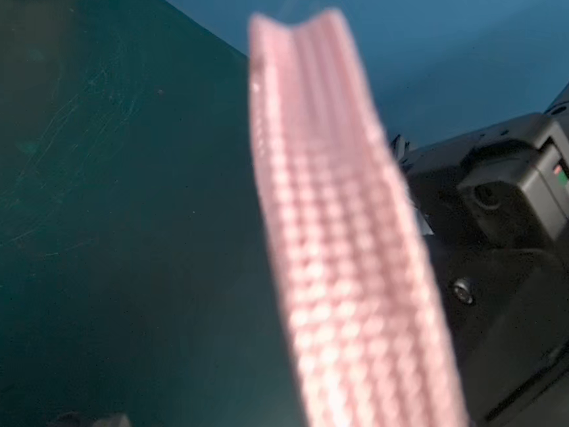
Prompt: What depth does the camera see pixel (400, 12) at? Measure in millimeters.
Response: About 576 mm from the camera.

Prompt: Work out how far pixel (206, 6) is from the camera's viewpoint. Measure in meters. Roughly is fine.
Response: I'd say 0.61 m.

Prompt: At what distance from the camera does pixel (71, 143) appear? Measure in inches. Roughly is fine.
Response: About 14 in from the camera.

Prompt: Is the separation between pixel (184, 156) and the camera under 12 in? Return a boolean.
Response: False

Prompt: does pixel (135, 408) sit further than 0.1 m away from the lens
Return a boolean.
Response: True

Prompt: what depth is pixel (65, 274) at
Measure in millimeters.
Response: I'd say 298 mm.

